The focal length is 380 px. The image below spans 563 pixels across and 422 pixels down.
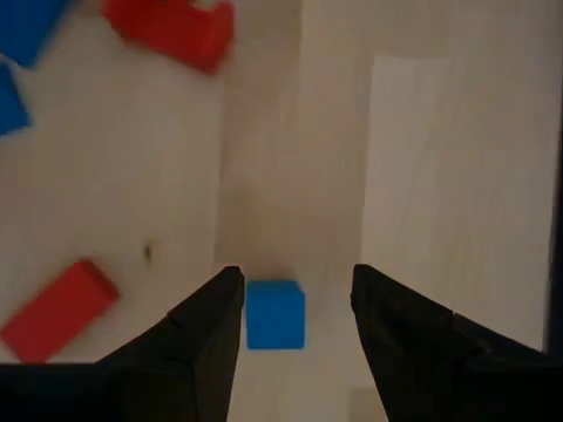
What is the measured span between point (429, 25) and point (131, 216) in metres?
0.21

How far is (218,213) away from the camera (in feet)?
0.72

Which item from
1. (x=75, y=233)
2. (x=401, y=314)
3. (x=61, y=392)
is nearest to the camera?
(x=61, y=392)

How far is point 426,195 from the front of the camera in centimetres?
23.0

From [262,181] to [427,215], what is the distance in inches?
3.98

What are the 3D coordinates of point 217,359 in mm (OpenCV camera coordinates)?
(-12, 28, 70)

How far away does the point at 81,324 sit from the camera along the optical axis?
0.652 ft

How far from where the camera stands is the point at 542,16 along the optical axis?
0.23 meters

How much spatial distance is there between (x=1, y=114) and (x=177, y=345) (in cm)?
20.7

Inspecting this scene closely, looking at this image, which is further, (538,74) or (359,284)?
(538,74)

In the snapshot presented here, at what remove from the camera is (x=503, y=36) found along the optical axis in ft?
0.76

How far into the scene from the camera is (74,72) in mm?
209

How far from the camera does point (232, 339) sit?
0.284 ft

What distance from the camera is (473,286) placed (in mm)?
235

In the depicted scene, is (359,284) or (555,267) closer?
(359,284)

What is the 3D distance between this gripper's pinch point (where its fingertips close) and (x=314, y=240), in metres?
0.12

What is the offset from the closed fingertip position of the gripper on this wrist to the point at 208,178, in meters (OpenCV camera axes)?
(-0.047, -0.039, 0.108)

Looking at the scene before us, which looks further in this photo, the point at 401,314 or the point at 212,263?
the point at 212,263

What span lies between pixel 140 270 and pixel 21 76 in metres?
0.13

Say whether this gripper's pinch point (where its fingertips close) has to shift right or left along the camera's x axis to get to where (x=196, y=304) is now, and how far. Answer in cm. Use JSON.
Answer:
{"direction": "left", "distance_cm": 2.2}

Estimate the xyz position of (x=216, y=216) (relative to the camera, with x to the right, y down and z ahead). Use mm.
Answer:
(-38, 3, 219)

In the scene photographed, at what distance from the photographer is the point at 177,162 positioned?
8.50 inches

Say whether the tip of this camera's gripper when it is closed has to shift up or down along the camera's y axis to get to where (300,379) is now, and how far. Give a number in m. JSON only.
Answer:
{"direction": "down", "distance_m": 0.081}

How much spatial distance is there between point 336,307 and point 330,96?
4.90 inches

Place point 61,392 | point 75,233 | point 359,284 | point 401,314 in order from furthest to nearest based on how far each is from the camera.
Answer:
point 75,233 > point 359,284 > point 401,314 > point 61,392

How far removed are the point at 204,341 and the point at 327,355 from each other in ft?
0.60

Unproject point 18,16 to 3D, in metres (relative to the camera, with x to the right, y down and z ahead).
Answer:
(-0.140, -0.103, 0.194)
